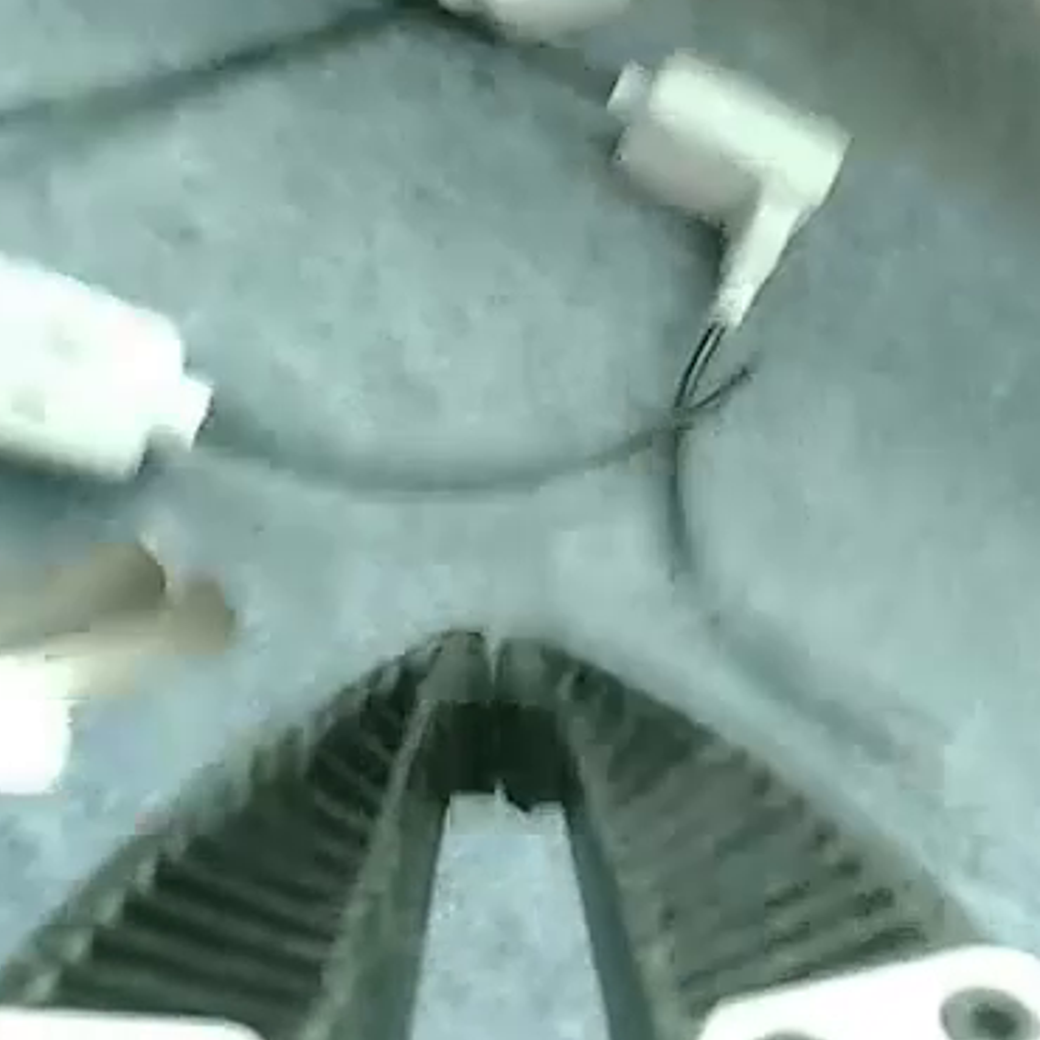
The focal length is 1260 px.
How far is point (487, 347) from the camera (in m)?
0.261
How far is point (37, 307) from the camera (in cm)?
21.6
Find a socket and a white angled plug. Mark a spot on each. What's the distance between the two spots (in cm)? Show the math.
Socket: pixel (15, 355), depth: about 21.2 cm
White angled plug: pixel (723, 150), depth: about 29.1 cm
Offset across the image: about 13.4 cm
Depth offset = 29.1 - 21.2 = 7.9 cm
Distance = sqrt(offset across the image^2 + depth offset^2) = sqrt(13.4^2 + 7.9^2) = 15.6 cm
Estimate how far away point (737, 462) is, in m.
0.272
